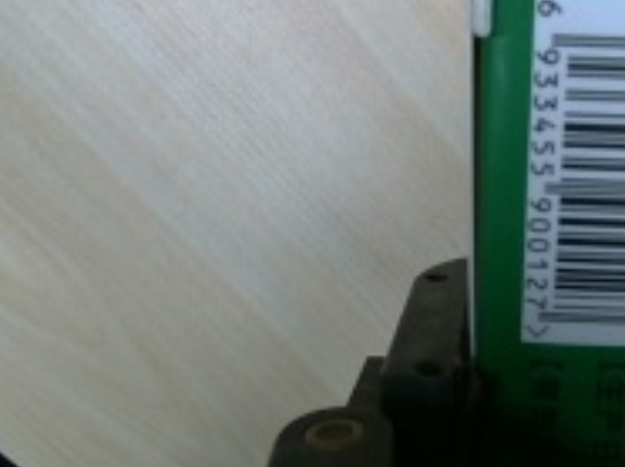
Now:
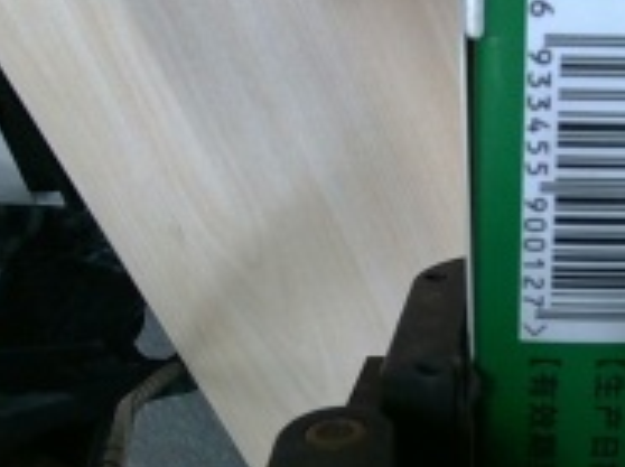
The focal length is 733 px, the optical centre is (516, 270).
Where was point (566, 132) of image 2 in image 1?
moved
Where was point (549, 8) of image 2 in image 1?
moved
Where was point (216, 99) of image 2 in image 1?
out of view
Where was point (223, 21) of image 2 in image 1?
out of view
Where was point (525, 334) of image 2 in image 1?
moved
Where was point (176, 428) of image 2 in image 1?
out of view
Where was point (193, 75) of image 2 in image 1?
out of view
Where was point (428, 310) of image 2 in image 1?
on the gripper
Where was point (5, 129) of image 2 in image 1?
out of view
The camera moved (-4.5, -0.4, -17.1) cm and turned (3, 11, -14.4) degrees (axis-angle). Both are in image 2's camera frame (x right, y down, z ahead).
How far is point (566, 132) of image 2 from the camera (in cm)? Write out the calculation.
Match in image 1: it moved, so can't triangulate
Depth by eye ≈ 7.1 cm
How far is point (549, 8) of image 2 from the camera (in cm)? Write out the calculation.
Match in image 1: it moved, so can't triangulate
Depth by eye ≈ 6.6 cm
